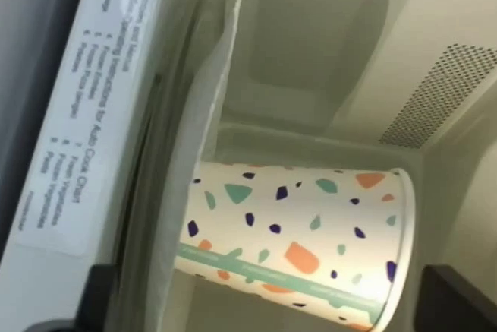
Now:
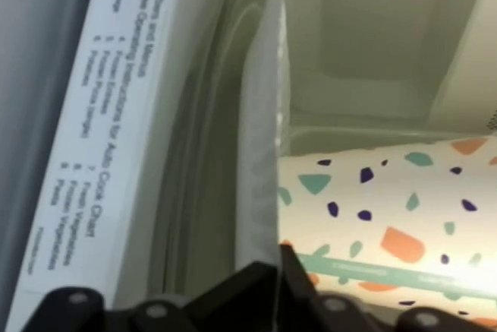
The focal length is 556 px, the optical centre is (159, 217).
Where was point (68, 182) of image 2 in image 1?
[57, 155]
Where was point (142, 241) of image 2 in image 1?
[115, 211]
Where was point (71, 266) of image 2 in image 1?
[58, 226]
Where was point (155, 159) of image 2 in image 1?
[130, 143]
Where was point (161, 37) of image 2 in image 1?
[143, 39]
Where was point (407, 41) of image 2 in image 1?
[324, 59]
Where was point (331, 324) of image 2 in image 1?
on the gripper
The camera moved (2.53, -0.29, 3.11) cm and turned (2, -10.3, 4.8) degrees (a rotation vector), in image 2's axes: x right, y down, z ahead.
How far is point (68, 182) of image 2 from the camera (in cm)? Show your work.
Match in image 1: (57, 155)
Lens distortion: small
With the camera's turn undone = (57, 155) rotated by (-2, 10.3, -4.8) degrees = (154, 180)
Disparity in x = 154 − 68 = 86 px
Pixels from centre = 154 − 159 = -5 px
Depth = (focal length × move right − pixels from centre × move ahead) ÷ disparity = (556 × 2.53 − (-5) × 3.11) ÷ 86 = (1406.68 − (-15.55)) ÷ 86 = 1422.23 ÷ 86 = 16.5 cm
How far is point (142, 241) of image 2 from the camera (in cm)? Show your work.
Match in image 1: (115, 211)
Lens distortion: small
With the camera's turn undone = (115, 211) rotated by (-2, 10.3, -4.8) degrees = (216, 230)
Disparity in x = 216 − 142 = 74 px
Pixels from centre = 216 − 159 = 57 px
Depth = (focal length × move right − pixels from centre × move ahead) ÷ disparity = (556 × 2.53 − 57 × 3.11) ÷ 74 = (1406.68 − 177.27) ÷ 74 = 1229.41 ÷ 74 = 16.6 cm
